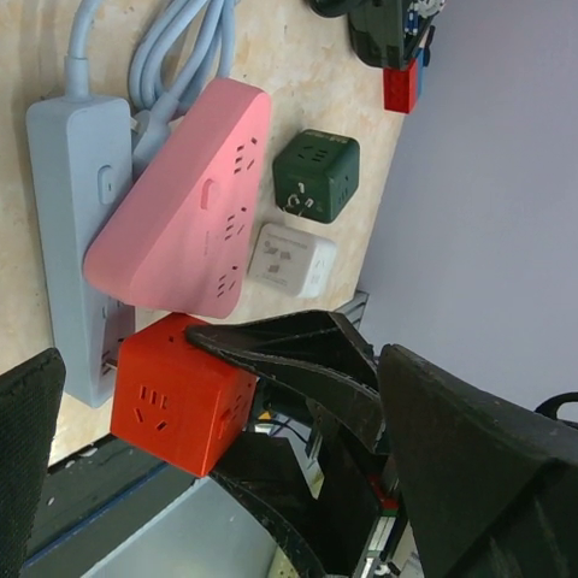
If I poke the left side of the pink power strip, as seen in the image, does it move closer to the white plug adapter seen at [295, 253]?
yes
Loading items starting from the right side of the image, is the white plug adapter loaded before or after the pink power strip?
before
